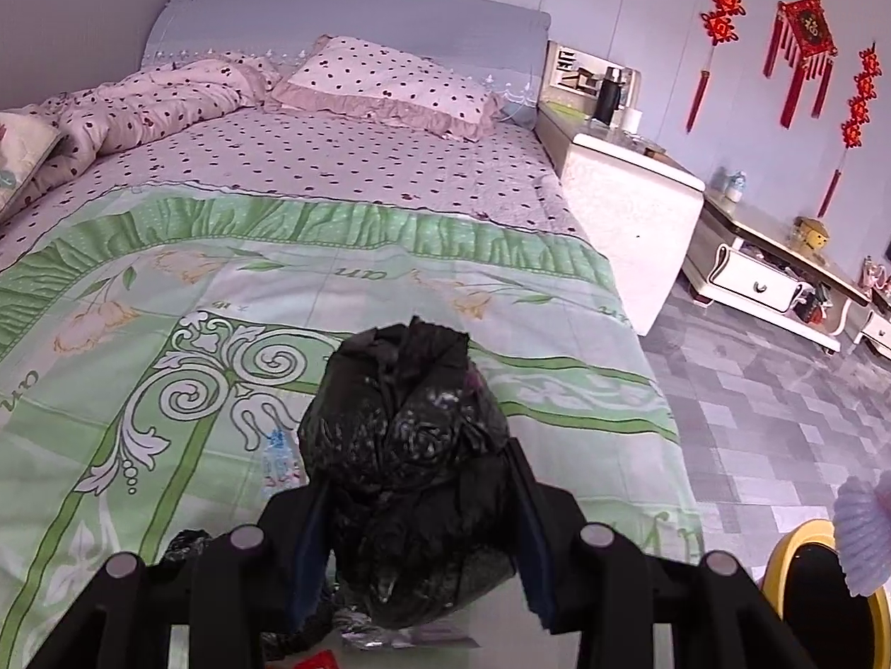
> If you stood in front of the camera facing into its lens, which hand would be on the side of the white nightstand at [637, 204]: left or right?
left
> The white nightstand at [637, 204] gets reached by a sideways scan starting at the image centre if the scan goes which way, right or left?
right
